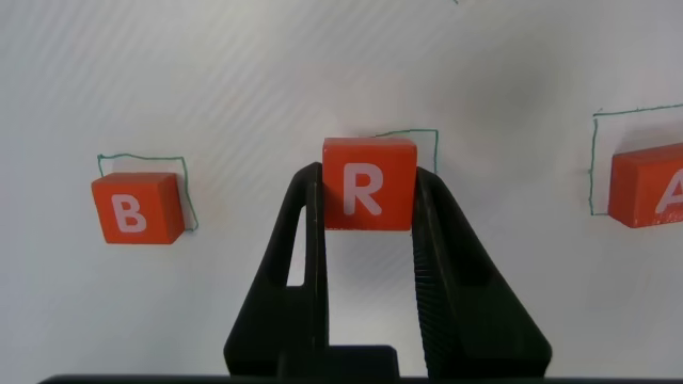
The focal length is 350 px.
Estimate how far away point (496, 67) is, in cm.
13.6
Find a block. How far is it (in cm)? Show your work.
Position in the image: (368, 163)
Opposite edges: (323, 184), (414, 184)
Span in the image = 414 - 323 = 91 px
Physical span ≈ 2.9 cm
Depth = focal length · physical span / span in the image = 350 · 2.9 / 91 = 11.2 cm
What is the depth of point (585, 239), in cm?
16.1
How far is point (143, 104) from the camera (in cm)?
14.5
